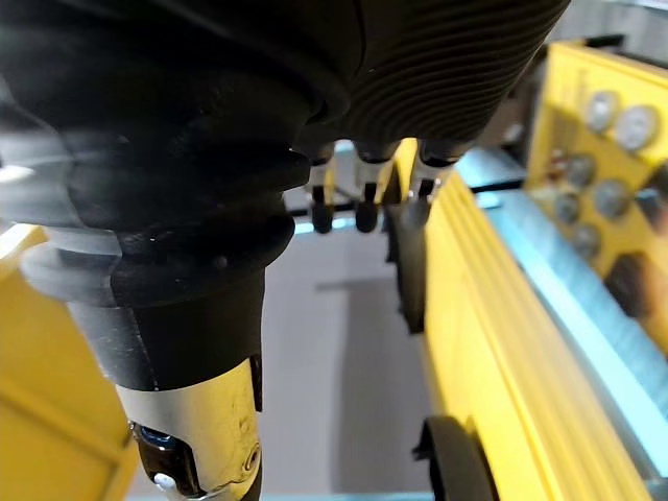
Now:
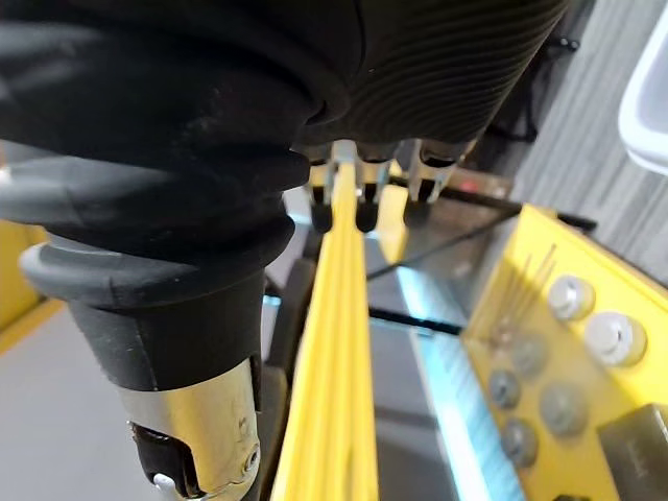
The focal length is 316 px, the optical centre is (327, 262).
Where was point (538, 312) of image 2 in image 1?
[580, 134]
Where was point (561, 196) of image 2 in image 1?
[589, 21]
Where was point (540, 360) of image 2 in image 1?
[589, 172]
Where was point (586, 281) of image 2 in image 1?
[610, 90]
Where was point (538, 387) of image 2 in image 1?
[591, 193]
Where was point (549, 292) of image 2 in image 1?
[585, 113]
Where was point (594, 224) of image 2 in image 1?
[621, 37]
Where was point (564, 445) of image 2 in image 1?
[617, 224]
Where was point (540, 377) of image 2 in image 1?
[591, 184]
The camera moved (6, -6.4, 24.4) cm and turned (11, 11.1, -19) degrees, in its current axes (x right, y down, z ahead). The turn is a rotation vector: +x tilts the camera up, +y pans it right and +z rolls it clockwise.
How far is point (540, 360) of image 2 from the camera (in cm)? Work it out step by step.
In image 1: (589, 172)
Lens distortion: small
Corrected for the turn = (589, 172) rotated by (-11, -11.1, 19) degrees = (501, 309)
Shift in y = 309 - 360 = -51 px
Pixels from centre = 309 - 262 = 47 px
Depth = (focal length × move down - pixels from centre × move ahead) / shift = (316 × (-6.4) - 47 × 24.4) / (-51) = (-2022.4 - 1146.8) / (-51) = -3169.2 / (-51) = 62.1 cm
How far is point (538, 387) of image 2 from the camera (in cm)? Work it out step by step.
In image 1: (591, 193)
Lens distortion: small
Corrected for the turn = (591, 193) rotated by (-11, -11.1, 19) degrees = (499, 327)
Shift in y = 327 - 387 = -60 px
Pixels from centre = 327 - 262 = 65 px
Depth = (focal length × move down - pixels from centre × move ahead) / shift = (316 × (-6.4) - 65 × 24.4) / (-60) = (-2022.4 - 1586) / (-60) = -3608.4 / (-60) = 60.1 cm
